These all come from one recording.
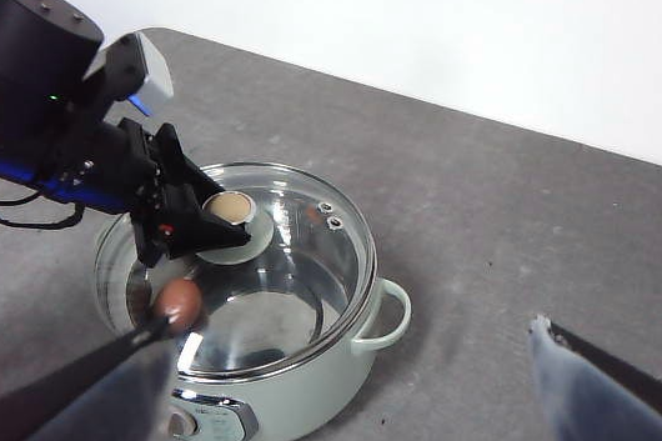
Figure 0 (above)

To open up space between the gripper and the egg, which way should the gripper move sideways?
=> right
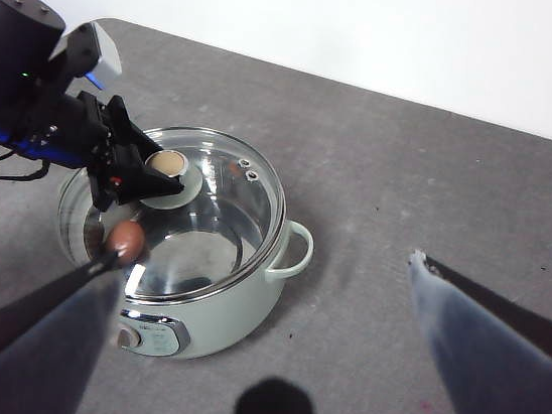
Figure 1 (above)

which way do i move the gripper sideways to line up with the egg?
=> left
